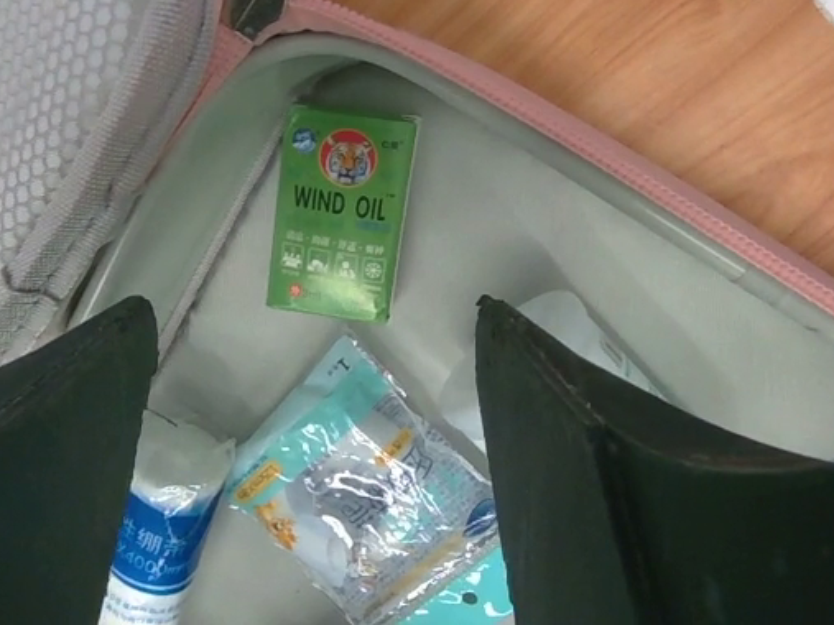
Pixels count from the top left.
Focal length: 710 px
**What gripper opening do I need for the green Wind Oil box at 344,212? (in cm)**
3.5 centimetres

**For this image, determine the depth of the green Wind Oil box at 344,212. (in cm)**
19.1 centimetres

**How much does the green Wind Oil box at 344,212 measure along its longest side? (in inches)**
2.3 inches

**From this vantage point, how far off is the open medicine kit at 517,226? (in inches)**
7.9 inches

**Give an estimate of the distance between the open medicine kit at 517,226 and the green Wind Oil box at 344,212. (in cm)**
5.0 centimetres

